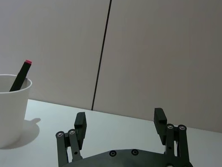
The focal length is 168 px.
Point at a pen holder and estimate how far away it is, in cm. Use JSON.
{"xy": [3, 110], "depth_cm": 27.7}
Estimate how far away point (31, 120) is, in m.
0.393
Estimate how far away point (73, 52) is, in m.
0.451
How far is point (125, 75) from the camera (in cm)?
47.0
